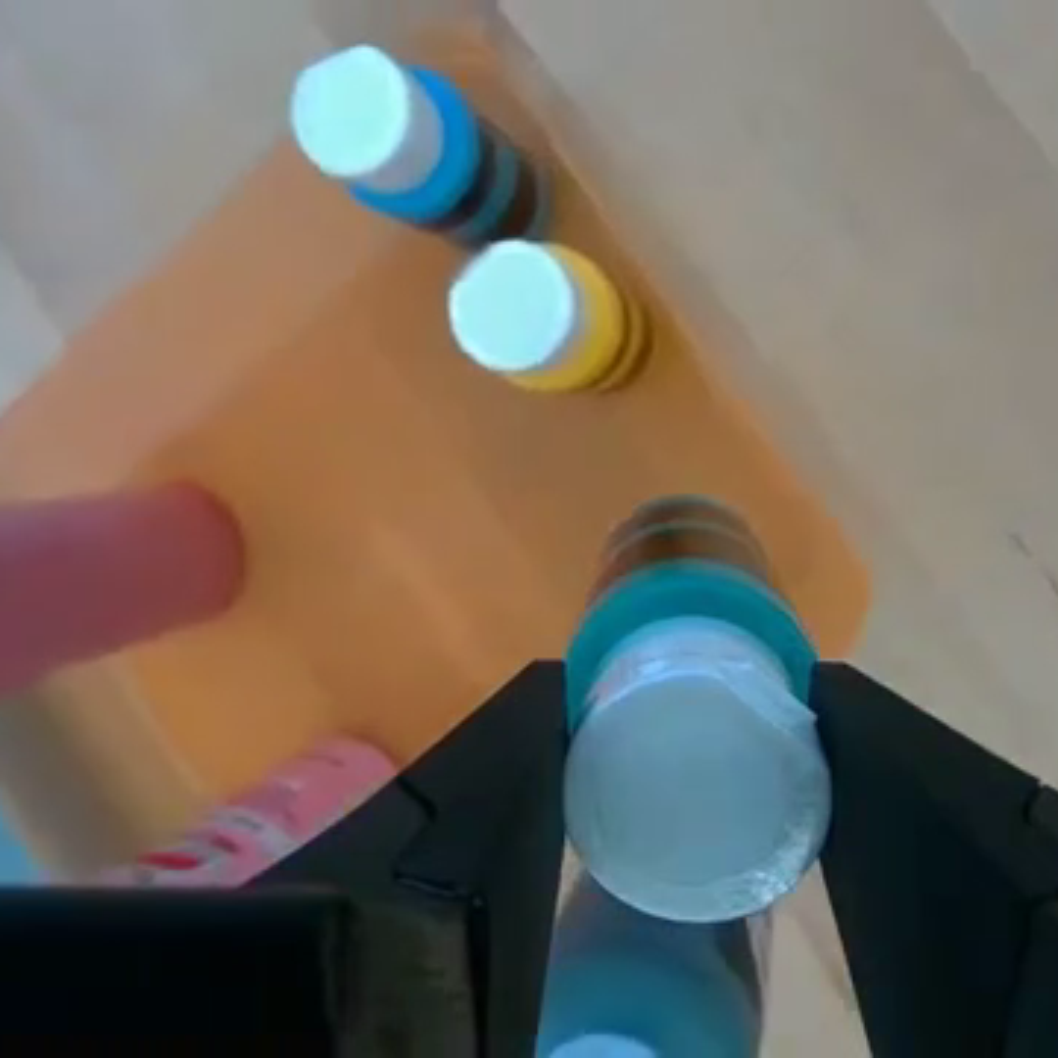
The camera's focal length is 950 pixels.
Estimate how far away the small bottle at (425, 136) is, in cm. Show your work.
Actual size ≈ 3.2 cm
Opposite edges: (393, 215), (448, 84)
Size in pixels = sqrt((448 - 393)^2 + (215 - 84)^2) = 142 px
Distance = focal length * actual size / size in pixels = 950 * 3.2 / 142 = 21.4 cm
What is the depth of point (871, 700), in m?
0.094
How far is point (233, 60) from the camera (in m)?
0.311
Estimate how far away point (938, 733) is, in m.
0.085
